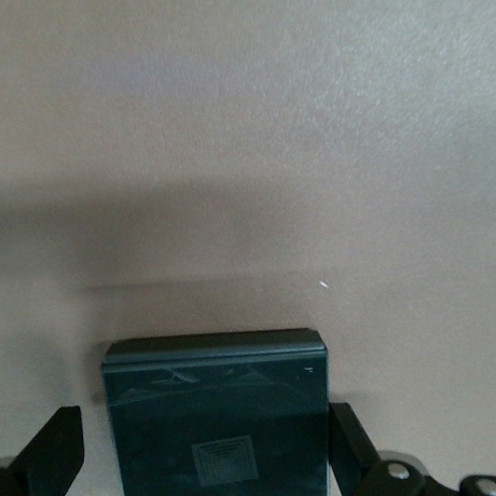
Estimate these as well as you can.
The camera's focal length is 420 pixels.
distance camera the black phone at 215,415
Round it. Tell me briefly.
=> Maybe 5 inches.
